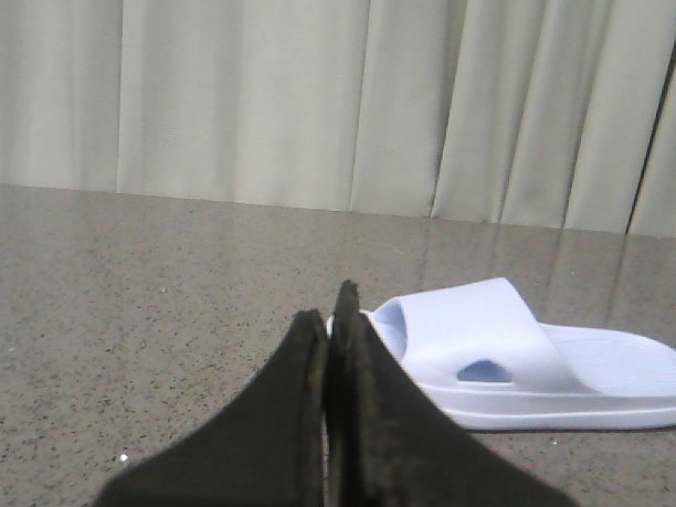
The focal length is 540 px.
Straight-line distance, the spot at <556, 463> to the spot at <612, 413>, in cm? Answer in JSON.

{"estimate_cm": 5.2}

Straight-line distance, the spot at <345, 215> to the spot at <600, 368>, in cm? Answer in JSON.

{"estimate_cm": 44.6}

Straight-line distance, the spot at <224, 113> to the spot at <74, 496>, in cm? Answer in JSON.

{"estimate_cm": 54.7}

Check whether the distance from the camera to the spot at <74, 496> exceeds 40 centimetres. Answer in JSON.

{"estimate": false}

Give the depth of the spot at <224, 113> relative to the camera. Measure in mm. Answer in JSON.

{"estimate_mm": 702}

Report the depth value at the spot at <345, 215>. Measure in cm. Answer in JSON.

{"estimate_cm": 74.6}

